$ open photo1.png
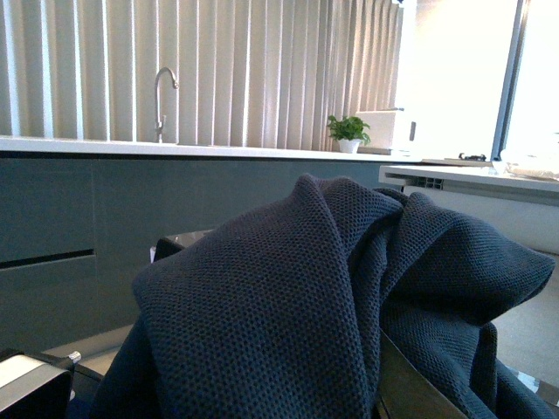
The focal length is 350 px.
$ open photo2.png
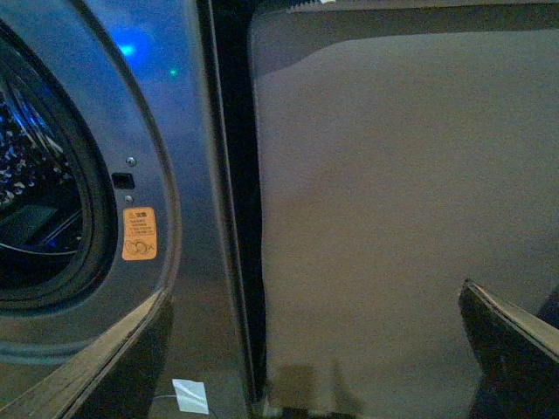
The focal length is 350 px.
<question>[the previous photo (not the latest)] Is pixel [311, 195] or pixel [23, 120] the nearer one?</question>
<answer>pixel [311, 195]</answer>
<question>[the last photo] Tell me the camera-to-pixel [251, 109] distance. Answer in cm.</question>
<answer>29.8</answer>
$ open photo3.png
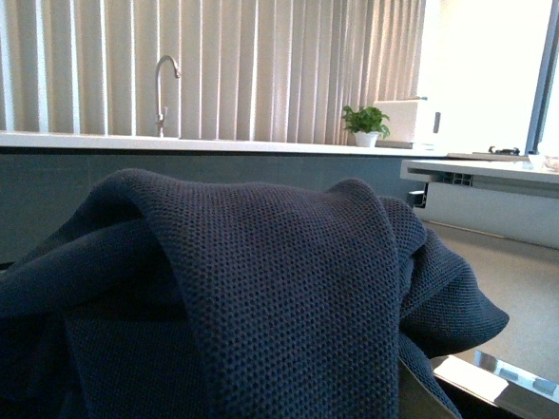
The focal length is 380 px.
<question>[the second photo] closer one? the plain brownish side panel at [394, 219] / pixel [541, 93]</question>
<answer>pixel [541, 93]</answer>
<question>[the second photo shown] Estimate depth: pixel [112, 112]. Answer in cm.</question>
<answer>27.6</answer>
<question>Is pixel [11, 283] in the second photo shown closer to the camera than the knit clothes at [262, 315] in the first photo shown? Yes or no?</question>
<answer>No.</answer>
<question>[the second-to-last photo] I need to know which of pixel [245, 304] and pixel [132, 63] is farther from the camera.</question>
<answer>pixel [245, 304]</answer>
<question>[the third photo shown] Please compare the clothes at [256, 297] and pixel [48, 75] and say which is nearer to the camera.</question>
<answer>clothes at [256, 297]</answer>
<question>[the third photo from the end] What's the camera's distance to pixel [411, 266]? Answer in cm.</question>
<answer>9.0</answer>
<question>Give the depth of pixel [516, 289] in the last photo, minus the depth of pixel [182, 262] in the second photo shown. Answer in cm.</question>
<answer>6.8</answer>
